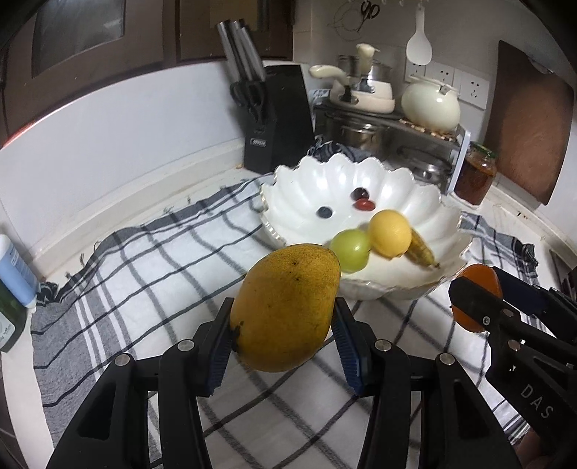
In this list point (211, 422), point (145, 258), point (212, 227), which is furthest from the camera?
point (212, 227)

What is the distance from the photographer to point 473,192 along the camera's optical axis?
40.2 cm

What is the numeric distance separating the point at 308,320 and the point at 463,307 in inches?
3.81

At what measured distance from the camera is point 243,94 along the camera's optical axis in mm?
356

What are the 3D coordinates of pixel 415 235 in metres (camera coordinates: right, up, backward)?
(0.169, 0.001, -0.269)

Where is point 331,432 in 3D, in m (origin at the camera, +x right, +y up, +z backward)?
(0.037, -0.163, -0.131)

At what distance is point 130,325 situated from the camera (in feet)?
0.646

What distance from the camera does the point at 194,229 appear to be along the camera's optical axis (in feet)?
1.050

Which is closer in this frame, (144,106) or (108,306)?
(108,306)

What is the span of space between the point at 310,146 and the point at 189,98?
0.291 metres

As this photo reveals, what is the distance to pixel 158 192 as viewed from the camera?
14.93 inches

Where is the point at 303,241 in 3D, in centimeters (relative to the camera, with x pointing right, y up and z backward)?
(1.9, -0.9, -29.1)

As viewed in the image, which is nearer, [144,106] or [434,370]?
[434,370]

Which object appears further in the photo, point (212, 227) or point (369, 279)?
point (212, 227)

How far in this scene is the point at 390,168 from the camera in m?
0.537

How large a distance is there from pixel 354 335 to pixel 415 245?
0.223m

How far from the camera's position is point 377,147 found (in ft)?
1.688

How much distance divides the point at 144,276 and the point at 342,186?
338mm

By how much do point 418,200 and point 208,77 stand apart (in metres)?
0.449

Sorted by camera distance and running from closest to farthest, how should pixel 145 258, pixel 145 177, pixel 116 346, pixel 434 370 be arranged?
pixel 434 370 < pixel 116 346 < pixel 145 258 < pixel 145 177

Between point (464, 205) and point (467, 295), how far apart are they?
47.6cm

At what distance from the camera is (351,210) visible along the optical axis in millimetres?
357

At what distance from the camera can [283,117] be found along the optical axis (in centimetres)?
39.4
